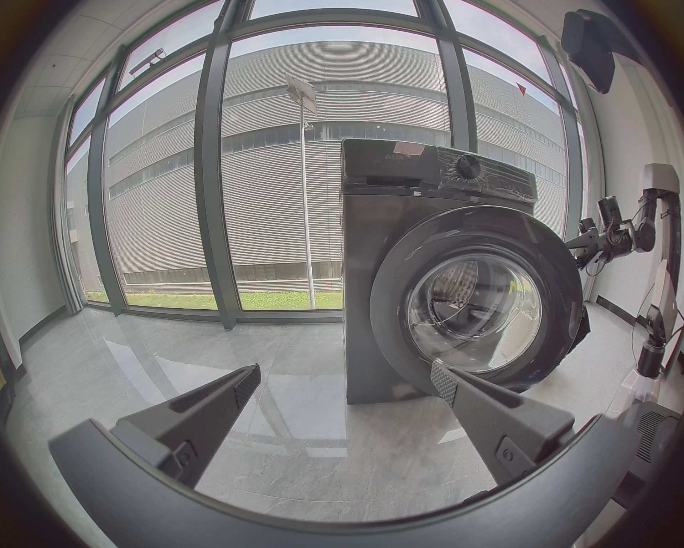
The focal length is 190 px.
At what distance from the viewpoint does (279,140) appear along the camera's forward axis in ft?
2.797

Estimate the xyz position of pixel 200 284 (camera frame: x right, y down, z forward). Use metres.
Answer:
(-0.998, 0.075, 1.118)

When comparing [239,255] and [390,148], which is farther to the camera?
[239,255]

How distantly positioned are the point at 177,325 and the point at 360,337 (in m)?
1.380

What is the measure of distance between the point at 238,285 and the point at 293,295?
1.237ft

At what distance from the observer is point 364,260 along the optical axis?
410 mm

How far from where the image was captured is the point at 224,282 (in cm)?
100.4

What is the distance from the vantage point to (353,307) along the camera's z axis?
44.8 centimetres

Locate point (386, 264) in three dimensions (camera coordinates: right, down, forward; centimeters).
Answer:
(9.2, -1.9, 37.4)

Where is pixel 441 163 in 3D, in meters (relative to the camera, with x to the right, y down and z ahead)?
(0.219, -0.242, 0.337)

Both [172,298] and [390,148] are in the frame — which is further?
[172,298]

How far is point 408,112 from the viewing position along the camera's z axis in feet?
2.627

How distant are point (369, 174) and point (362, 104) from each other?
857mm

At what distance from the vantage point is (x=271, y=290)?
3.772ft

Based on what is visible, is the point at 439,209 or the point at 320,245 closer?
the point at 439,209

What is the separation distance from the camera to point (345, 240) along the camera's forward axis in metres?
0.396

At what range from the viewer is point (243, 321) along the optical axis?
112.8cm

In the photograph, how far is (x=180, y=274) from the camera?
1089 millimetres

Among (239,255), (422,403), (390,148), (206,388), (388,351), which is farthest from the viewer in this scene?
(239,255)

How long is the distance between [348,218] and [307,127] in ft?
2.745

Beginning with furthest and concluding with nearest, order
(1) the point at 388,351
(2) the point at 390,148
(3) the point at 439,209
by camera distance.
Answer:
1. (1) the point at 388,351
2. (3) the point at 439,209
3. (2) the point at 390,148

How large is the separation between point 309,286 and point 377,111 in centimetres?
110.5

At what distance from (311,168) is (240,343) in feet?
3.457
